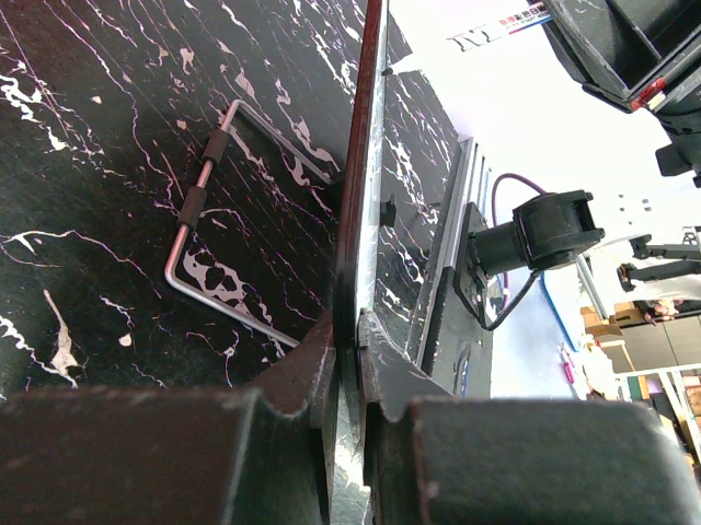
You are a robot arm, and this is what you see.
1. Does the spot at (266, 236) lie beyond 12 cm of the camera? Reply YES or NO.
YES
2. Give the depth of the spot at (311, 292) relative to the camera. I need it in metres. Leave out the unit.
0.309
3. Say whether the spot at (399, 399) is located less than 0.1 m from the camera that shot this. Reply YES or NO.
YES
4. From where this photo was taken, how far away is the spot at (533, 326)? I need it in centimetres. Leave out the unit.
73.9
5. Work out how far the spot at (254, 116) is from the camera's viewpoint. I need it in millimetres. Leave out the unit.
313
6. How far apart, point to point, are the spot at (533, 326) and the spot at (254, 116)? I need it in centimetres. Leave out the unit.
61.5
